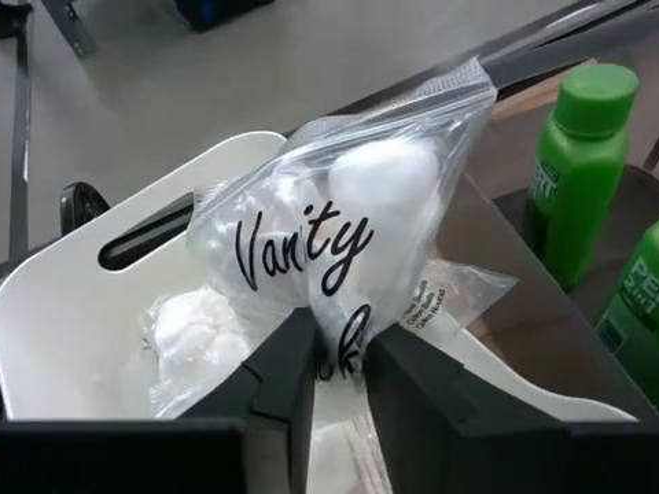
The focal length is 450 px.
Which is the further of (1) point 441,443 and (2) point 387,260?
(2) point 387,260

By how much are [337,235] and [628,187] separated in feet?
0.726

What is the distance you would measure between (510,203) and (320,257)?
7.23 inches

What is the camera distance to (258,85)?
1915 mm

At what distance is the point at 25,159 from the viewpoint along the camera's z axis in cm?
188.1

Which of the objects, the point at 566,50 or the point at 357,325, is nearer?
the point at 357,325

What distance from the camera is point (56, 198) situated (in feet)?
5.521

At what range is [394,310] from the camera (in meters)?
0.098

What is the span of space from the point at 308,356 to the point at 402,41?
81.77 inches

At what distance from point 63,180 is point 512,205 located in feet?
6.322

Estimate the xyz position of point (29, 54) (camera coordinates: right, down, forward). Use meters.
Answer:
(-1.792, -1.154, 2.519)

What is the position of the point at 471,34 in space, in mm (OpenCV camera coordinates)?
(582, -875, 1878)

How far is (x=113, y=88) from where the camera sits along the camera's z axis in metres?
2.120

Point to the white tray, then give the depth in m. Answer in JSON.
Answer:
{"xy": [61, 309], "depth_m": 0.178}

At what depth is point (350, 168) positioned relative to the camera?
108 mm

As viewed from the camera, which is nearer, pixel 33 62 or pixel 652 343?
pixel 652 343

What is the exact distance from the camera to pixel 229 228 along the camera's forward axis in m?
0.123

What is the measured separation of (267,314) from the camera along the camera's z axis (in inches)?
4.70
